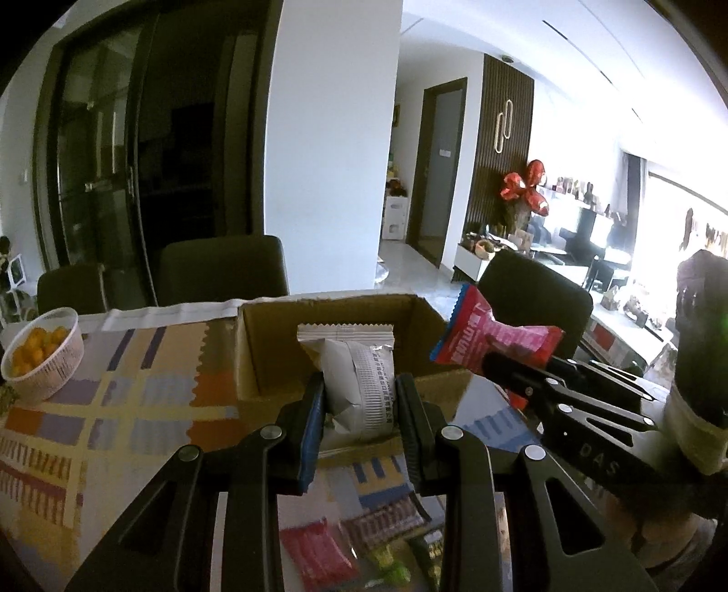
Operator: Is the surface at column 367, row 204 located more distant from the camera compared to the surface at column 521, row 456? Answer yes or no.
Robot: yes
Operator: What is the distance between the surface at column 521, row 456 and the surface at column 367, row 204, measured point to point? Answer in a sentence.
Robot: As the crow flies, the surface at column 521, row 456 to the surface at column 367, row 204 is 4.7 feet.
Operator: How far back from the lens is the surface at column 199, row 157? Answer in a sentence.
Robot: The image puts the surface at column 199, row 157 at a depth of 3.8 feet.
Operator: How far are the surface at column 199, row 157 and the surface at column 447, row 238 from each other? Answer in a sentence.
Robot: The surface at column 199, row 157 and the surface at column 447, row 238 sit about 7.7 feet from each other.
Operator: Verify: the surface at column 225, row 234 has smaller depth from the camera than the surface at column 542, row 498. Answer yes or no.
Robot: no
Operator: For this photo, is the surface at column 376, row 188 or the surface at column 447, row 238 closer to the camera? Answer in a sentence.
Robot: Of the surface at column 376, row 188 and the surface at column 447, row 238, the camera is closer to the surface at column 376, row 188.
